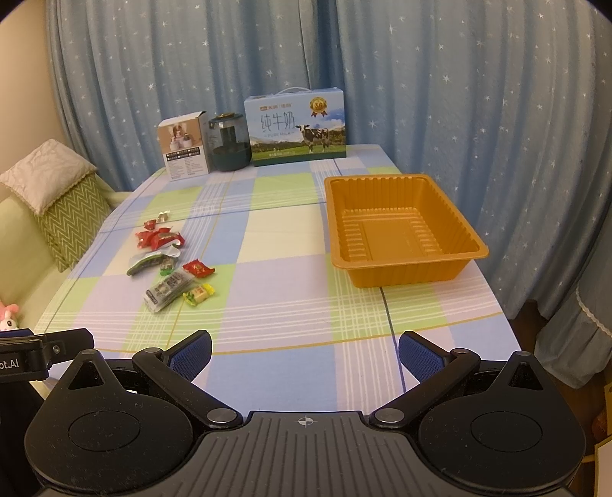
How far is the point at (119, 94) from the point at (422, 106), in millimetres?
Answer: 1371 millimetres
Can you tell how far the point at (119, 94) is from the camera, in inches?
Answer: 40.1 inches
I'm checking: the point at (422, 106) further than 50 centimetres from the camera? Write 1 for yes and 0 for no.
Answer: 1
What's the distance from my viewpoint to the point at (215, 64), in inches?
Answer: 34.1 inches
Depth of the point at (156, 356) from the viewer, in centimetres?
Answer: 8.3 centimetres
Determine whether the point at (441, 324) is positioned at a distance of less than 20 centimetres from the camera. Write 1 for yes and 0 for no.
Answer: 0
